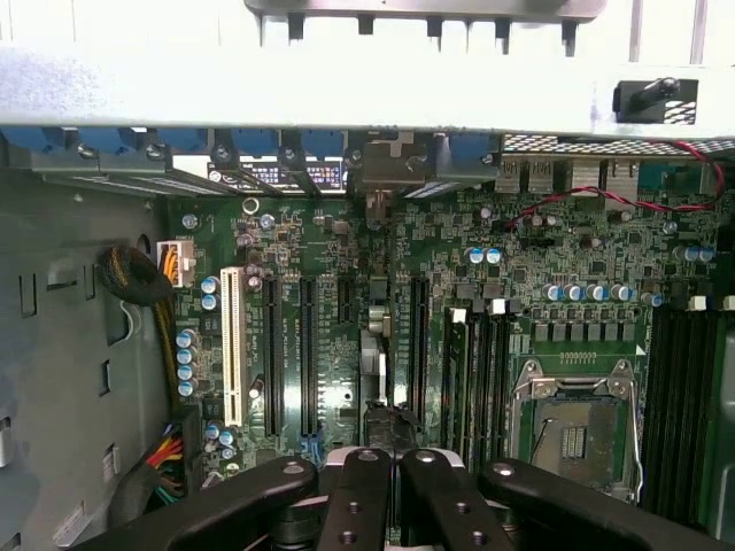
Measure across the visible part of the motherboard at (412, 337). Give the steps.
Physical span ≈ 27.3 cm
Edge pixels: (178, 330), (650, 346)
Span in the image = sqrt((650 - 178)^2 + (346 - 330)^2) = 472 px
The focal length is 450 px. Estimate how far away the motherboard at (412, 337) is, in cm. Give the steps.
Distance = focal length * physical span / span in the image = 450 * 27.3 / 472 = 26.0 cm
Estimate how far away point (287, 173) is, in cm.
14.9
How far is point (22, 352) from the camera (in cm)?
14.4
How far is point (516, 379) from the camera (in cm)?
26.3
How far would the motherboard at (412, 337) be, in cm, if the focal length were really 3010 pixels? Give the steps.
Distance = focal length * physical span / span in the image = 3010 * 27.3 / 472 = 174.1 cm
